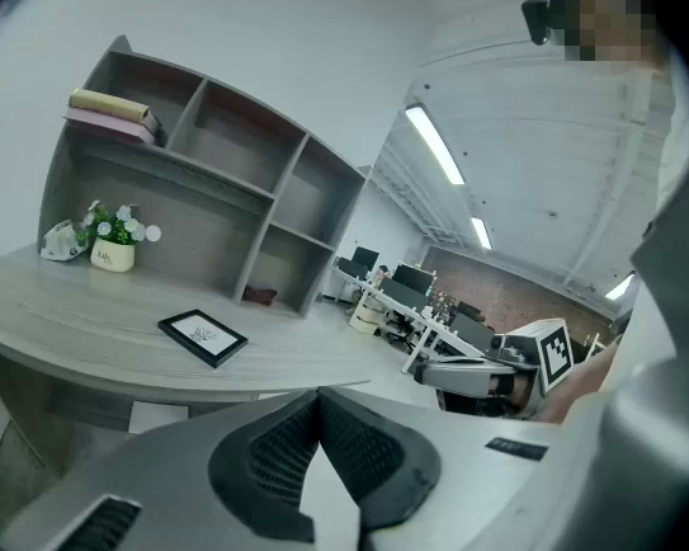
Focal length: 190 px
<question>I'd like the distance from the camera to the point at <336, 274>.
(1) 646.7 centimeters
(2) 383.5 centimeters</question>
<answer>2</answer>
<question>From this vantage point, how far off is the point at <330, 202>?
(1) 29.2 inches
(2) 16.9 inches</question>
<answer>1</answer>
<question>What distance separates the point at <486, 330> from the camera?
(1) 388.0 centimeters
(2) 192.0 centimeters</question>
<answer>2</answer>
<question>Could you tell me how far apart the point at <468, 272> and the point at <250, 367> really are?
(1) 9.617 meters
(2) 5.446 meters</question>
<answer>2</answer>
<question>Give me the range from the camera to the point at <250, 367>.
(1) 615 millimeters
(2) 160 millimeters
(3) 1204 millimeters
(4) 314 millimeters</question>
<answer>4</answer>
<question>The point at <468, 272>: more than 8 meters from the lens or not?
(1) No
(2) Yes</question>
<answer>1</answer>
